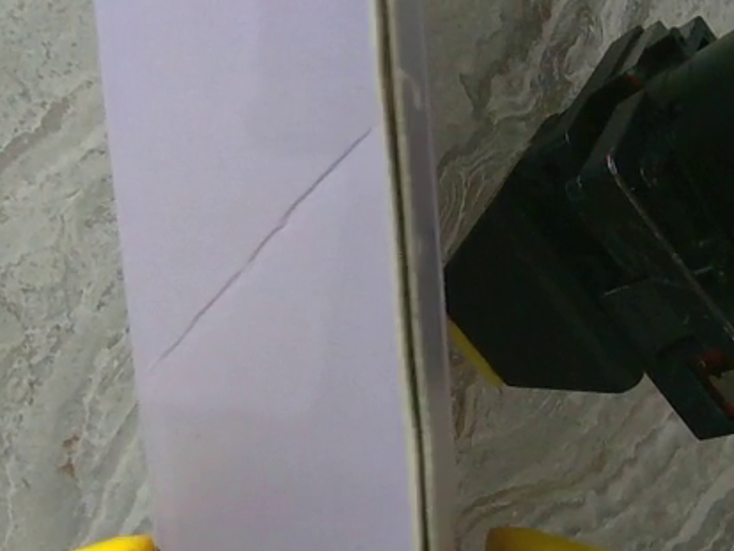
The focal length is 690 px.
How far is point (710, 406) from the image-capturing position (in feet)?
0.482

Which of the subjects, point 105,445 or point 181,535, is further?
point 105,445

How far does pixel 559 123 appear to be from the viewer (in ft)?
0.542

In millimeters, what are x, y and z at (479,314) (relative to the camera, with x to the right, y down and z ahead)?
(29, 10, 183)

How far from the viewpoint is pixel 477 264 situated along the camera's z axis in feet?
0.569

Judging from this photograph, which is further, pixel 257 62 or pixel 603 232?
pixel 603 232

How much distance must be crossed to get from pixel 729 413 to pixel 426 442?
4.00 inches

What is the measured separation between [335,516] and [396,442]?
0.040 ft

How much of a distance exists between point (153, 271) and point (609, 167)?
0.082 meters

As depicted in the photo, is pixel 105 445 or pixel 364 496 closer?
pixel 364 496

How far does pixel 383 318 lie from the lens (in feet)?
0.238

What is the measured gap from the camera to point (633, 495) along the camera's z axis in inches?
12.40

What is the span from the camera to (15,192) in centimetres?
18.2

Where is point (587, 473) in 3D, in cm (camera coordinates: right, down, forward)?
(9.4, 8.5, 29.9)

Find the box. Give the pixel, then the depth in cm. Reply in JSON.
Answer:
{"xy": [259, 231], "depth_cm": 7.8}

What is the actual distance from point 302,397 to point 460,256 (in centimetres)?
10.4

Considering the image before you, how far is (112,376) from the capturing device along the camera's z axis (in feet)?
0.645

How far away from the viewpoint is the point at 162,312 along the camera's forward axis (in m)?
0.086
